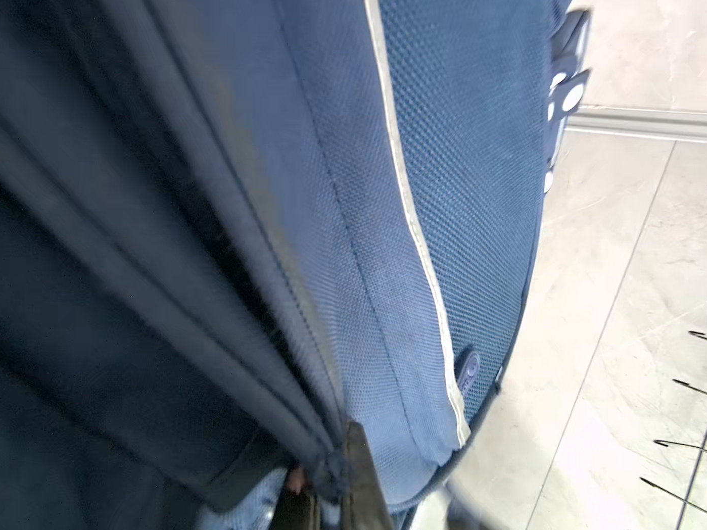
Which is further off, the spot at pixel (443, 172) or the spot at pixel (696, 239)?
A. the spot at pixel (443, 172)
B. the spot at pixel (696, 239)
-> B. the spot at pixel (696, 239)
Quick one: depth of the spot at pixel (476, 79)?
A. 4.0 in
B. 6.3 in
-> A. 4.0 in
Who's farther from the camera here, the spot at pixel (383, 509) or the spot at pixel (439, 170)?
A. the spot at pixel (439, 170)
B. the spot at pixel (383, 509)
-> A. the spot at pixel (439, 170)
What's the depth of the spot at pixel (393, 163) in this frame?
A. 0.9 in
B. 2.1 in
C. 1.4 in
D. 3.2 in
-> D. 3.2 in
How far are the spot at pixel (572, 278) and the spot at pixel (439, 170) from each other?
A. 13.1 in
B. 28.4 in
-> B. 28.4 in
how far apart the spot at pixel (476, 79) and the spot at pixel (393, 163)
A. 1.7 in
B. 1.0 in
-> A. 1.7 in
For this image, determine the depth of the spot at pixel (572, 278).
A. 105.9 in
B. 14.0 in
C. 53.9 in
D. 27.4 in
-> D. 27.4 in
